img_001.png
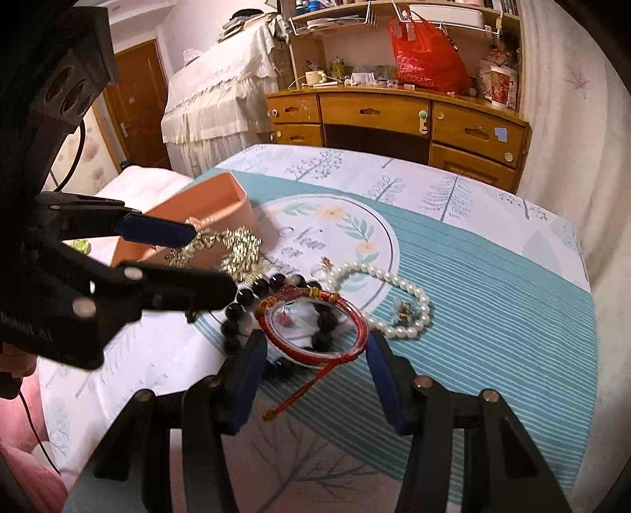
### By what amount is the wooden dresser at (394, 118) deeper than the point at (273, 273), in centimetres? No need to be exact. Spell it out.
Fifty-two centimetres

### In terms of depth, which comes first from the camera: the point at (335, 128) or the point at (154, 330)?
The point at (154, 330)

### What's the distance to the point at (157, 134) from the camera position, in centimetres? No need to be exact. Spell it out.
Two hundred thirty-five centimetres

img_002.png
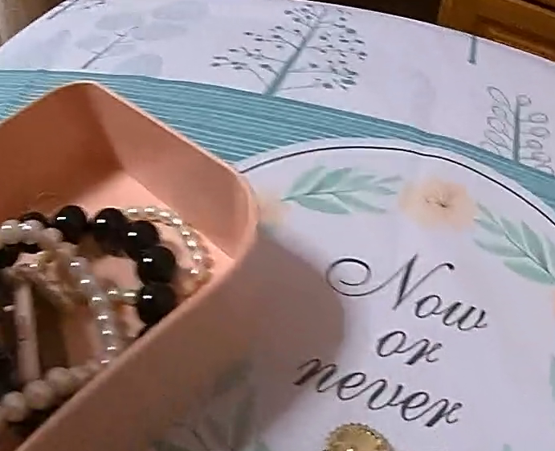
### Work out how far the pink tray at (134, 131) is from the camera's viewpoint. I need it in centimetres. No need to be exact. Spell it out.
Eighteen centimetres

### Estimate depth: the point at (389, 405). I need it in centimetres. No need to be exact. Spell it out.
Fourteen centimetres

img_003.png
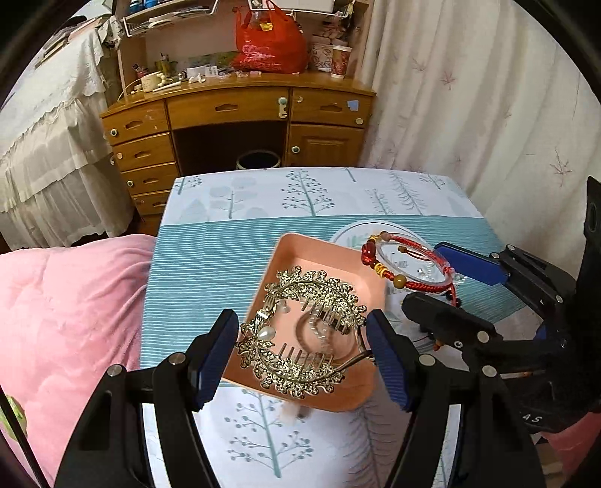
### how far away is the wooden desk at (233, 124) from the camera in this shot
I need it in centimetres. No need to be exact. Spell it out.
Eighty-two centimetres

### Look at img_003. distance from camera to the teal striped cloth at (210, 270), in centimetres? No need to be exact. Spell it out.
Twenty-eight centimetres

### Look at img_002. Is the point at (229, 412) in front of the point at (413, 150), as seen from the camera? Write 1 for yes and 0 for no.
1

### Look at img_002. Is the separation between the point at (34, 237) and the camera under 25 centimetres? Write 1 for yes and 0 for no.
1

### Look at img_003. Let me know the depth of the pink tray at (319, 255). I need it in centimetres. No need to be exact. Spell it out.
Twenty-eight centimetres

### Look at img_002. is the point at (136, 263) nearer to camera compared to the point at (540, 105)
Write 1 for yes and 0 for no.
1

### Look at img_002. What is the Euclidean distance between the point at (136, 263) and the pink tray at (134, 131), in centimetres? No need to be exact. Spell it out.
Five centimetres

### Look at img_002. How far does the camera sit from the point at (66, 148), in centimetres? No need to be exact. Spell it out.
Twenty centimetres

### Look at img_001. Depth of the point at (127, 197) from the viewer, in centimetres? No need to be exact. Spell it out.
Eighty-six centimetres

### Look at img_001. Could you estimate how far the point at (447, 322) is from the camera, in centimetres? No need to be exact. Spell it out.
Sixteen centimetres

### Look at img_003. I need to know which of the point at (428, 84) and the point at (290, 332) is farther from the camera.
The point at (428, 84)

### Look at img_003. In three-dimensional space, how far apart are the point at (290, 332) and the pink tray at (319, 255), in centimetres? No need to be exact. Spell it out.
Ten centimetres

